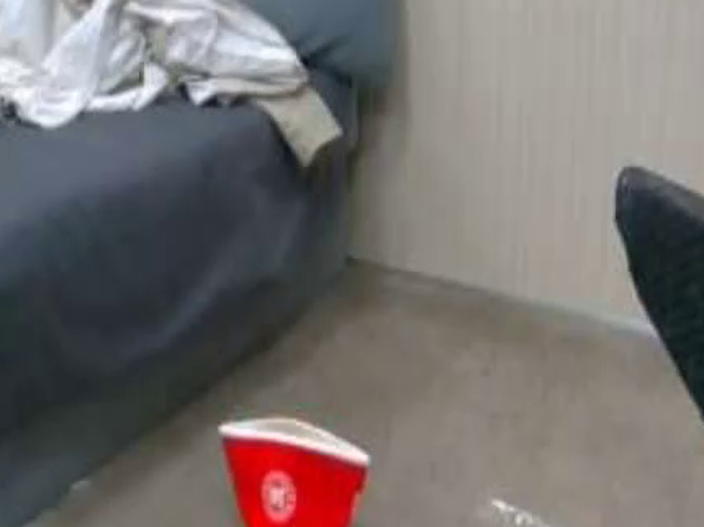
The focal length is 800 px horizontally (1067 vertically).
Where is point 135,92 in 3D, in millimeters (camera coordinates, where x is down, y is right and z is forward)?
(-170, -289, 1032)

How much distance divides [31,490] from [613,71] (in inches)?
32.49

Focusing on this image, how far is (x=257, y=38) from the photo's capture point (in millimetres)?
1076

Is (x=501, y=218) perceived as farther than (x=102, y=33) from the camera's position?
Yes

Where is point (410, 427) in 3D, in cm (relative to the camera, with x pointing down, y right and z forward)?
(14.7, 6.5, 99.1)

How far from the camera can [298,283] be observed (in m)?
1.190

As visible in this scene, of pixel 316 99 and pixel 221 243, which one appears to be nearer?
pixel 221 243

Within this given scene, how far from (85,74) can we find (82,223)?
297 mm

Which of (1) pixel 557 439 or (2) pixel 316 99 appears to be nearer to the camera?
(1) pixel 557 439

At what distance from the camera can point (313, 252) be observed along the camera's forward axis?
1.188 metres

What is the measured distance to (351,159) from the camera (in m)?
1.288

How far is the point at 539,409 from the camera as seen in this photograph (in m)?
1.019

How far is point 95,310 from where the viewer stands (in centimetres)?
80.4

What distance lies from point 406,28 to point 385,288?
12.03 inches

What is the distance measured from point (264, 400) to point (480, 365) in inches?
11.41

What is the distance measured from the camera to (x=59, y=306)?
30.01 inches

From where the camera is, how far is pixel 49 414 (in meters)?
0.811

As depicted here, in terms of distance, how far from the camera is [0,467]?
2.545ft

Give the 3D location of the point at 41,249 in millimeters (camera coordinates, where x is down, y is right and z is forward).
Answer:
(-9, -299, 736)

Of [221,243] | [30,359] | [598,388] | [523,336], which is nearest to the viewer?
[30,359]

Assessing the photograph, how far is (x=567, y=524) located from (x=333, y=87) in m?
0.557

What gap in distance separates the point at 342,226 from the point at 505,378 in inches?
13.25

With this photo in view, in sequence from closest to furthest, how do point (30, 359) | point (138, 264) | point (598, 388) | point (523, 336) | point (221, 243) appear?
point (30, 359), point (138, 264), point (221, 243), point (598, 388), point (523, 336)
